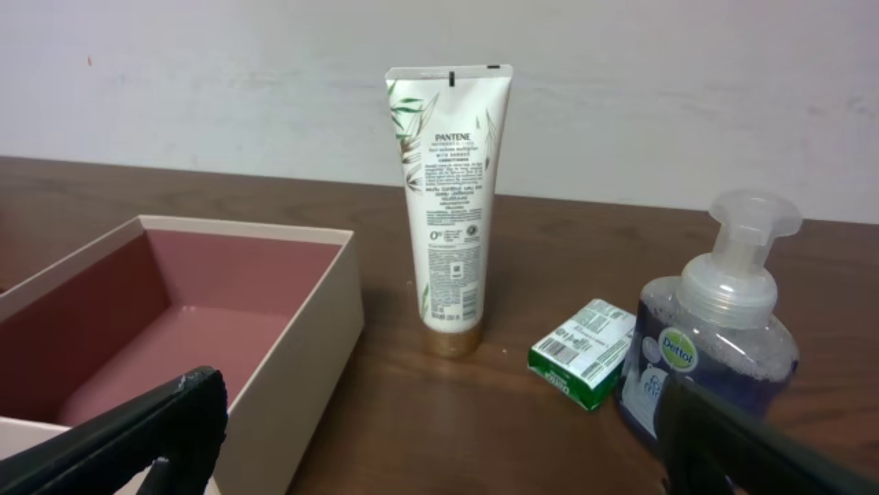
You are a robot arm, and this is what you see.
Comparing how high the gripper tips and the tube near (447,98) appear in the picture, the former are lower.
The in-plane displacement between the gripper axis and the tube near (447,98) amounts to 0.6 centimeters right and 4.0 centimeters up.
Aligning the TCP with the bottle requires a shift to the right.
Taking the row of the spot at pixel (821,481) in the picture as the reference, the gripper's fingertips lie above it.
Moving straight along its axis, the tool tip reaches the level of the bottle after 10.7 centimeters.
